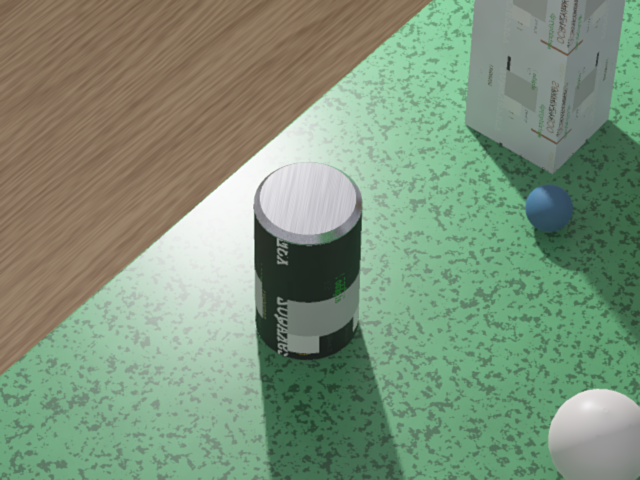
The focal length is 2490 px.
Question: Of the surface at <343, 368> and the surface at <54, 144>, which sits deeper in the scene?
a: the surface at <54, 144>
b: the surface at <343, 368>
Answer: a

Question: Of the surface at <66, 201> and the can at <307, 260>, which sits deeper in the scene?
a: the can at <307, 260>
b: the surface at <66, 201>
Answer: b

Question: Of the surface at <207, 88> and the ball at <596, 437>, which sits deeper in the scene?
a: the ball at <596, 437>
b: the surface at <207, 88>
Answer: b

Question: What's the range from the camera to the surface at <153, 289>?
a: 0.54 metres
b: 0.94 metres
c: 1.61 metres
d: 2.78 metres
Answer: c

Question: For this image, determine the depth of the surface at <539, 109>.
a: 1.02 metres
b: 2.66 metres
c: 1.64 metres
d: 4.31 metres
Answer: c

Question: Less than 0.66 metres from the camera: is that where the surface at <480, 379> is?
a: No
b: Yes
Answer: a

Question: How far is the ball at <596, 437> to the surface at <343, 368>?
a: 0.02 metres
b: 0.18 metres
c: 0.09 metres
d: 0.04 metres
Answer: b

